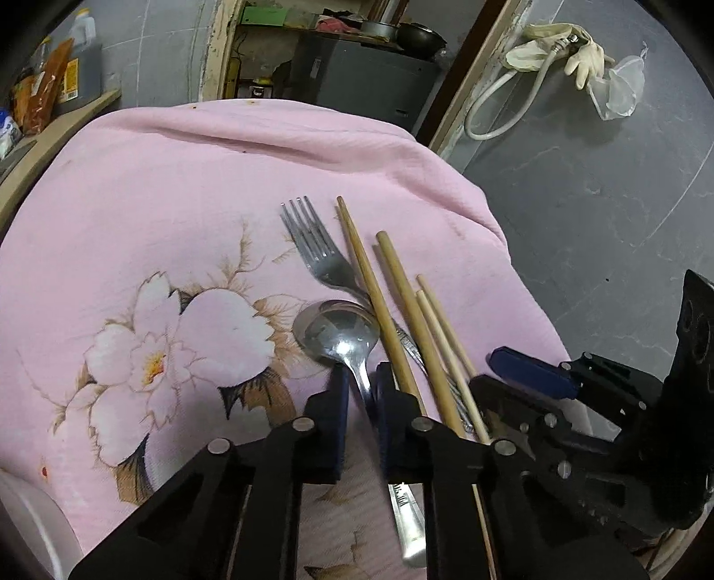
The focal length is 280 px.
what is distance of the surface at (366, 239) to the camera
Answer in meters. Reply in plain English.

The surface at (366, 239) lies at roughly 0.184 meters from the camera.

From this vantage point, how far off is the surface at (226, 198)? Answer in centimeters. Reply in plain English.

The distance from the camera to the surface at (226, 198) is 16.1 centimeters.

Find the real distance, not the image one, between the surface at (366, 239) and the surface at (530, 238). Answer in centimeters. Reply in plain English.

The 3D distance between the surface at (366, 239) and the surface at (530, 238) comes to 70.5 centimeters.

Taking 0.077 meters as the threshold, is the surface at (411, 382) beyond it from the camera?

yes

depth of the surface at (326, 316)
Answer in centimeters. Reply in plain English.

Measured from the camera, the surface at (326, 316) is 13.6 centimeters away.

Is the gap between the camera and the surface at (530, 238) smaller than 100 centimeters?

yes

